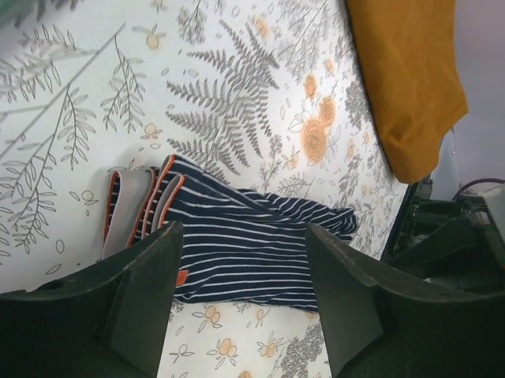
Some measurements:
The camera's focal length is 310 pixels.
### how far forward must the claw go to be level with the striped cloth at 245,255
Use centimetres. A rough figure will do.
Roughly 3 centimetres.

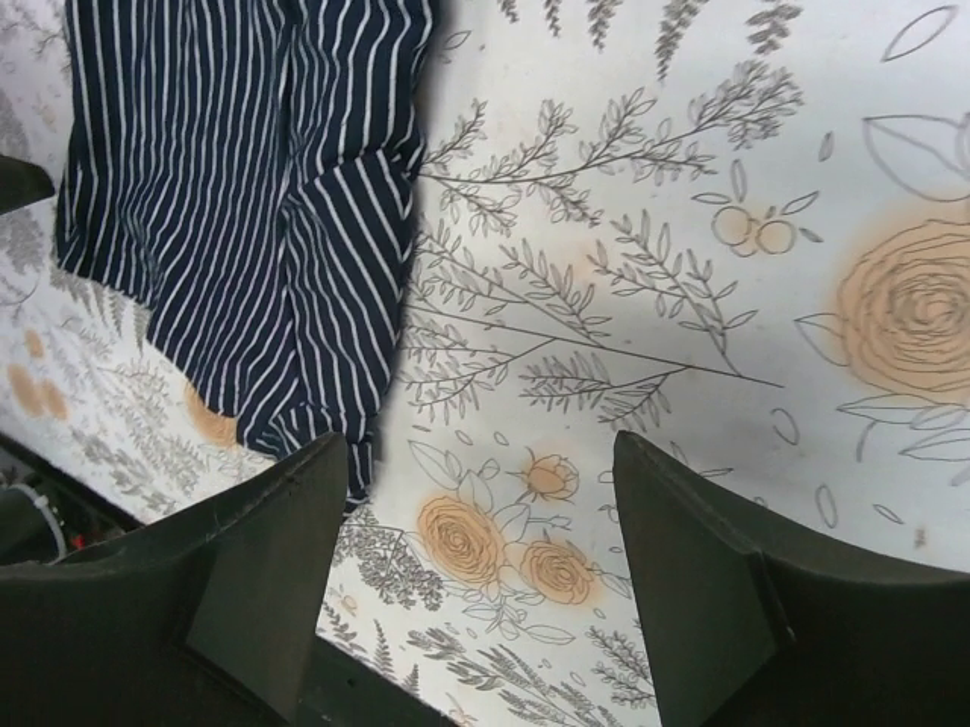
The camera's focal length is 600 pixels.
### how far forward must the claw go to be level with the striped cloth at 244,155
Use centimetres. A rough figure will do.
Roughly 11 centimetres.

